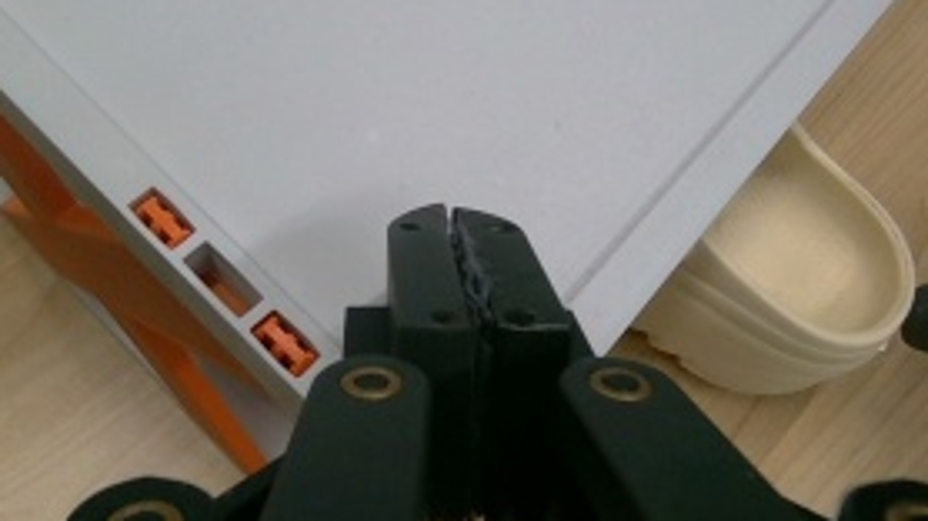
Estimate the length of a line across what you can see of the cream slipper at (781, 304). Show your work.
Physical span ≈ 8.9 cm
Endpoints: (717, 383), (869, 197)
Span in pixels = √((869 - 717)² + (383 - 197)²) = 240 px
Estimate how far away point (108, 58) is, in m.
0.121
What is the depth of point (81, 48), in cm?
12.1
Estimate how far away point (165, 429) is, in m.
0.261
